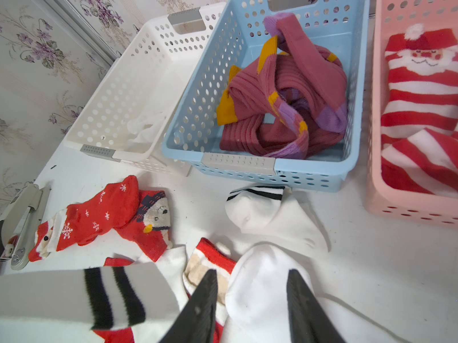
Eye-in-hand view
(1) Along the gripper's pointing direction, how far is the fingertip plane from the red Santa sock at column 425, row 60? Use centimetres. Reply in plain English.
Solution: To be level with the red Santa sock at column 425, row 60, the gripper must still advance 20.8 centimetres.
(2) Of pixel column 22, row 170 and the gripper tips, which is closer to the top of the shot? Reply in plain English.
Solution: Pixel column 22, row 170 is nearer the top of the shot than the gripper tips.
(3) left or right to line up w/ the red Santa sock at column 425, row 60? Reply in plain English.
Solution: The red Santa sock at column 425, row 60 is positioned to the gripper's right.
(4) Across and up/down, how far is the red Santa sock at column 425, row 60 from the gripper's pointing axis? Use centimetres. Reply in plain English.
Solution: The sideways and vertical offset from the gripper's axis to the red Santa sock at column 425, row 60 is 21.6 centimetres to the right and 9.6 centimetres up.
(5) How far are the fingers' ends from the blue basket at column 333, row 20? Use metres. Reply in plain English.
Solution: The distance separating the blue basket at column 333, row 20 from the fingertips is 0.382 metres.
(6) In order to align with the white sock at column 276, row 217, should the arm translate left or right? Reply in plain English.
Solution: Aligning the TCP with the white sock at column 276, row 217 requires a shift to the right.
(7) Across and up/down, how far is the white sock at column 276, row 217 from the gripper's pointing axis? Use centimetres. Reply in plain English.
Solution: The sideways and vertical offset from the gripper's axis to the white sock at column 276, row 217 is 2.9 centimetres to the right and 5.0 centimetres down.
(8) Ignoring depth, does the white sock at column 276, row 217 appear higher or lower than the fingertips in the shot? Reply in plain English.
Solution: In the shot, the white sock at column 276, row 217 appears higher than the fingertips.
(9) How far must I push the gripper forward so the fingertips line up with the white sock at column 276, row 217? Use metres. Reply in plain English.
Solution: The approach depth from the fingertips to the white sock at column 276, row 217 is about 0.106 metres.
